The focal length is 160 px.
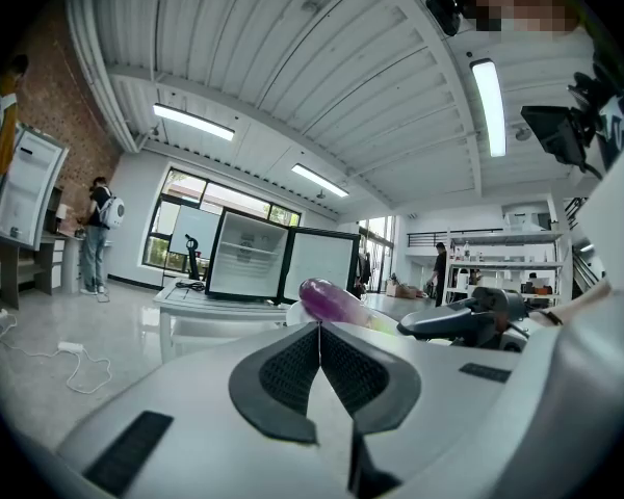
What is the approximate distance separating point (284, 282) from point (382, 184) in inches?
118.03

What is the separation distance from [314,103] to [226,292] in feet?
7.104

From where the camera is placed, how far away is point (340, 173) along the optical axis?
2.728 metres

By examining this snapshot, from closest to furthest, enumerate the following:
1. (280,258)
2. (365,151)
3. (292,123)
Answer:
1. (280,258)
2. (292,123)
3. (365,151)

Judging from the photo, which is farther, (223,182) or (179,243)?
(223,182)

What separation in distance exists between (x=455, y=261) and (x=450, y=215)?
2.334 metres

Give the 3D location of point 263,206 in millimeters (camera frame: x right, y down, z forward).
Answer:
(-1295, -1152, 4017)

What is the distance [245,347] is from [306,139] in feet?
8.590

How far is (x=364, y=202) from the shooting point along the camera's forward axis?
3.746m

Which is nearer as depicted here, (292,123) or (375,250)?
(292,123)

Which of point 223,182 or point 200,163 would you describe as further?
point 223,182

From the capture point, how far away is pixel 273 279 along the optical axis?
3.307 feet

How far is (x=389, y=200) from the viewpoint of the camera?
3464 mm

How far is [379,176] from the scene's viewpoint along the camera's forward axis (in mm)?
2684

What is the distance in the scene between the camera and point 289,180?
3.442m

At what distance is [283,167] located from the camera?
2969mm

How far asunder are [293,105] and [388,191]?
2.548 meters

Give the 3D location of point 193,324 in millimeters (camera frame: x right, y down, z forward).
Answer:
(-667, 428, 723)

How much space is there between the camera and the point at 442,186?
2.386 metres

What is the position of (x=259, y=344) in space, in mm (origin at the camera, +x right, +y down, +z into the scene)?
(-29, 52, 76)

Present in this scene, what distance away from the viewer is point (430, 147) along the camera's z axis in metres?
1.650

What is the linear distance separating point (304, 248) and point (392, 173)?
8.474ft

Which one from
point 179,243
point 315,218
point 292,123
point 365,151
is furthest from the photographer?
point 315,218
